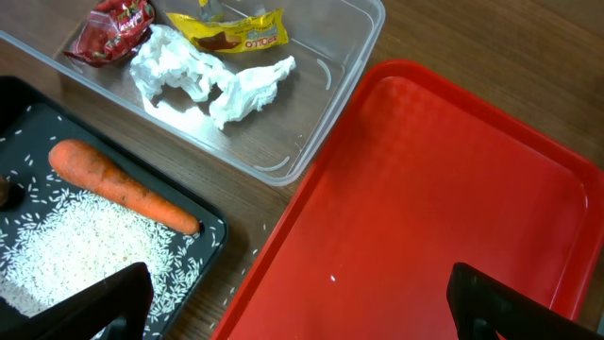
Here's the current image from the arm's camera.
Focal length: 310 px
The lateral correction needed for the carrot @ (x=80, y=164) is to the left.
The black tray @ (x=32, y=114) is located 370 millimetres from the end effector's fingertips.
